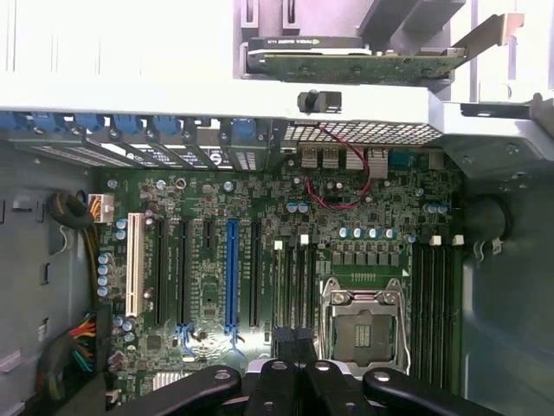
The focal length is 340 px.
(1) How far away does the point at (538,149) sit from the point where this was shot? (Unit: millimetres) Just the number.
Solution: 174
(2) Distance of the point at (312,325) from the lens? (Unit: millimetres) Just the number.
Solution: 300
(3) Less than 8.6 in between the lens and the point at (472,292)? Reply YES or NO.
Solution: NO
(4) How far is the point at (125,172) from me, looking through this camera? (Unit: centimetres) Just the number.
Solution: 29.7
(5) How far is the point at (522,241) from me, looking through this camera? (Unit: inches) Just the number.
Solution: 9.5
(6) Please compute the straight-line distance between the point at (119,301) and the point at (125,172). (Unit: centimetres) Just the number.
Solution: 11.2
